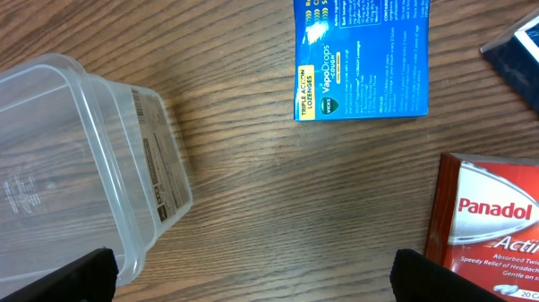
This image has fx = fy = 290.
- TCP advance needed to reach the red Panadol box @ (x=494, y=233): 69 millimeters
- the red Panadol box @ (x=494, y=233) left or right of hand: right
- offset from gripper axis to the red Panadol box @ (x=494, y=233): right by 147 millimeters, down by 42 millimeters
